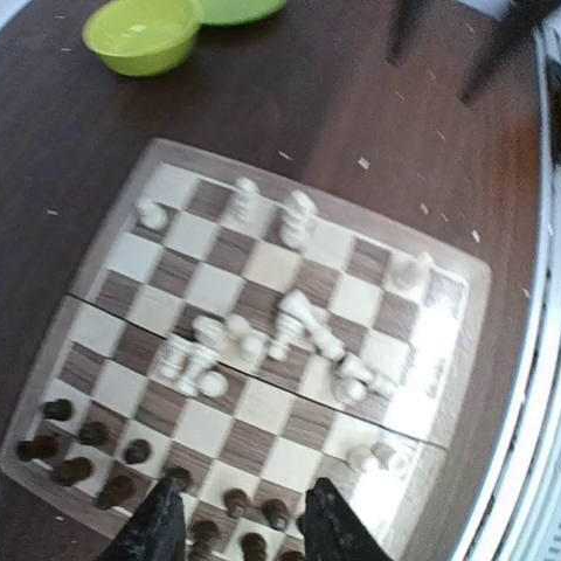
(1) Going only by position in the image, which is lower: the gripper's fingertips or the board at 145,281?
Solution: In the image, the gripper's fingertips appear lower than the board at 145,281.
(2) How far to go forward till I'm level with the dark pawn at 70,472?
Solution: 7.9 cm along the approach axis.
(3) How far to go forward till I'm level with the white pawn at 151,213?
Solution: 20.1 cm along the approach axis.
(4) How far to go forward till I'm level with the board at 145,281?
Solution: 18.2 cm along the approach axis.
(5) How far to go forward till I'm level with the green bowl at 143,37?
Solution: 36.9 cm along the approach axis.
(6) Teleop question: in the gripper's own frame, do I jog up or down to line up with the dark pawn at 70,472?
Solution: Move down.
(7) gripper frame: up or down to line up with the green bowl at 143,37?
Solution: Move the gripper up.
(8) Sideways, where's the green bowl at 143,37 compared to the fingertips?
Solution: Close to 10.9 cm to the left.
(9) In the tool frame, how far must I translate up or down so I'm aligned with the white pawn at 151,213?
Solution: Shift 2.7 cm up.
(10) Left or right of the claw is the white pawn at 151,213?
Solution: Left, I think.
